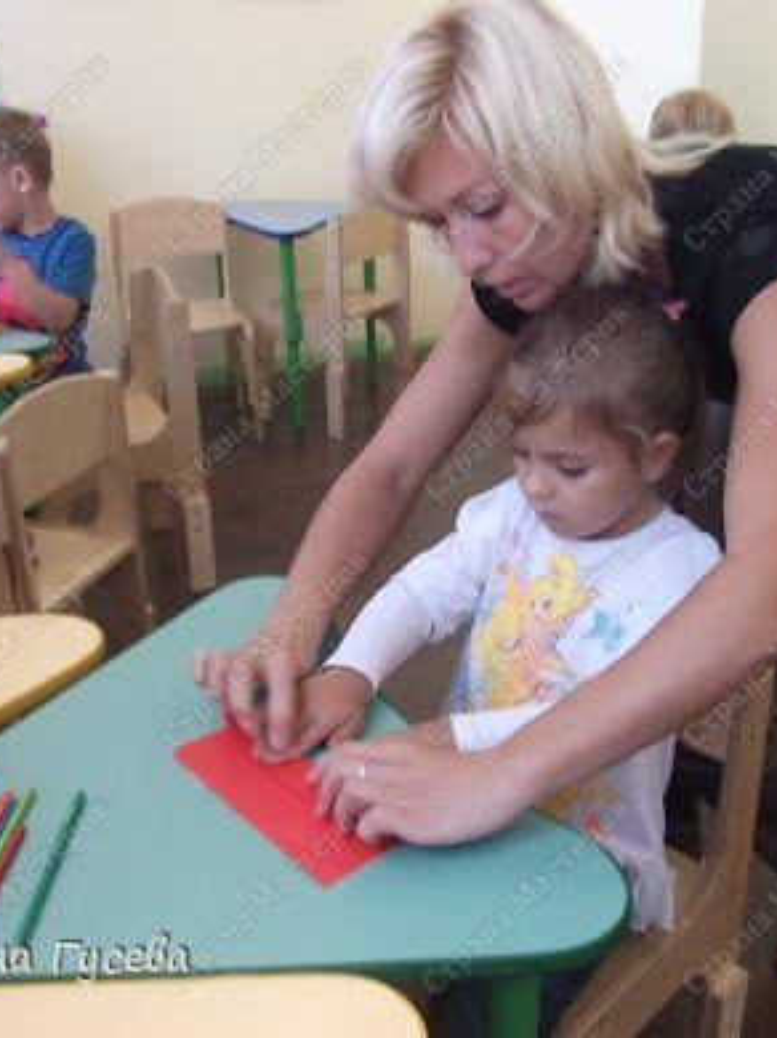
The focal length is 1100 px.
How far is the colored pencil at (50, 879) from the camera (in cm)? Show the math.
Edges: (82, 791), (18, 947)
Actual size parallel to the image plane ≈ 12.0 cm
Size in pixels = sqrt((82 - 18)^2 + (947 - 791)^2) = 169 px
Distance from the camera = focal length * actual size / size in pixels = 1100 * 12.0 / 169 = 78.1 cm
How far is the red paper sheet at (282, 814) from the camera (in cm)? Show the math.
Edges: (207, 733), (362, 867)
Actual size parallel to the image plane ≈ 16.1 cm
Size in pixels = sqrt((362 - 207)^2 + (867 - 733)^2) = 205 px
Distance from the camera = focal length * actual size / size in pixels = 1100 * 16.1 / 205 = 86.4 cm
